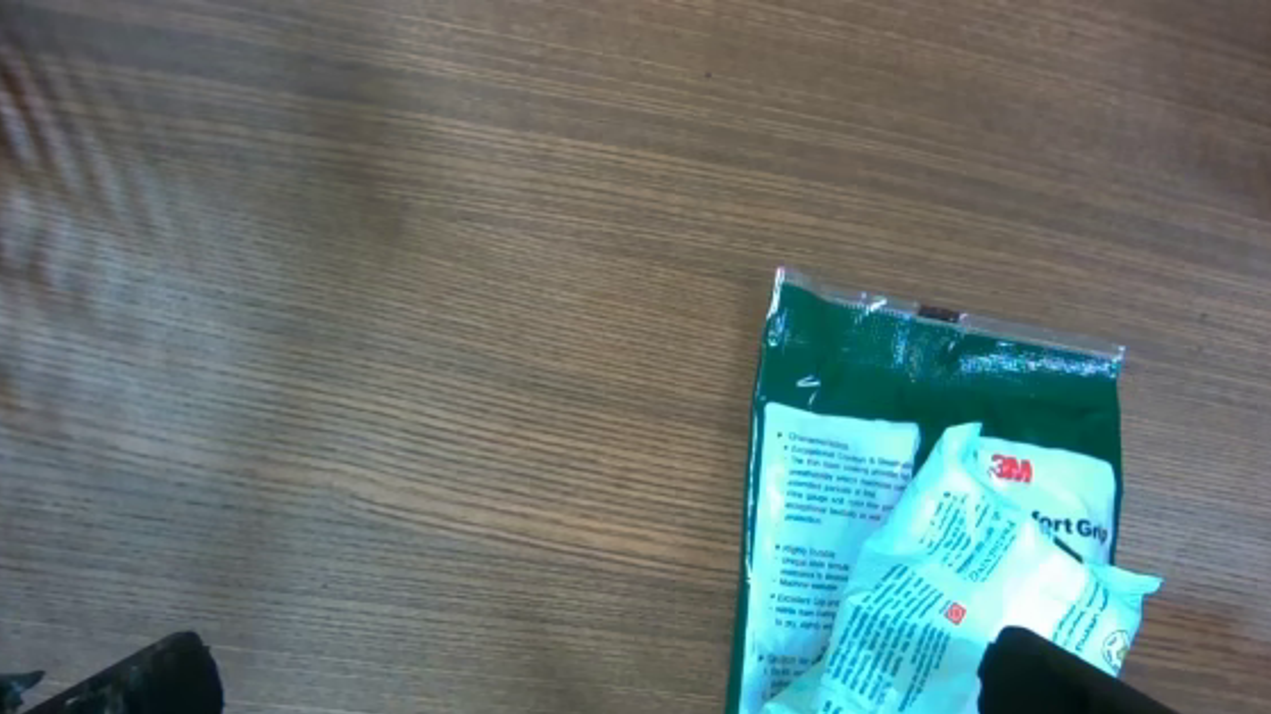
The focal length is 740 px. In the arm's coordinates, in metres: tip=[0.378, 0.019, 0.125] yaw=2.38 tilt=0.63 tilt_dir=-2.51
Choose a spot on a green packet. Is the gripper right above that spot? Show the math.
Green packet: at (887, 371)
Where the gripper would land: (543, 592)
Offset right in the picture ~ 0.114 m
Offset up in the picture ~ 0.073 m
Picture right, in the arm's axes = (cos(yaw), sin(yaw)) = (cos(2.38), sin(2.38)) = (-0.724, 0.690)
Picture up, in the arm's axes = (-sin(yaw), cos(yaw)) = (-0.690, -0.724)
Move = offset right * picture right + offset up * picture up = 0.114 * (-0.724, 0.690) + 0.073 * (-0.690, -0.724) = (-0.133, 0.026) m
Goal = tip + move = (0.378, 0.019) + (-0.133, 0.026) = (0.245, 0.045) m
Distance to move = sqrt((-0.133)**2 + 0.026**2) = 0.136 m
Lined up (within 0.02 m)? 0.136 >= 0.02, so no
